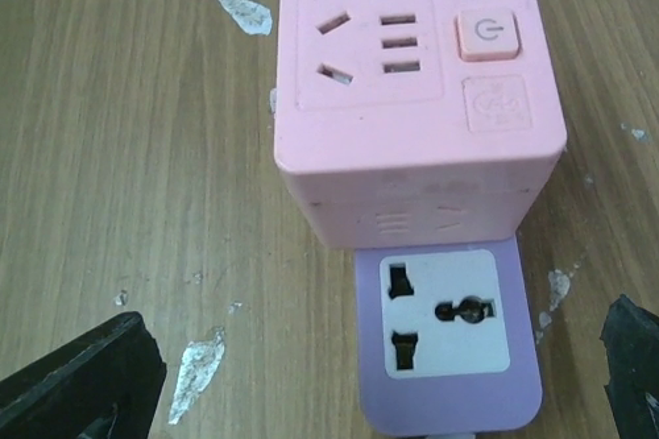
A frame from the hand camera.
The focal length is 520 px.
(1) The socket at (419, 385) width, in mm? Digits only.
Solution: 48
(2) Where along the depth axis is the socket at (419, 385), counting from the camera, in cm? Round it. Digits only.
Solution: 14
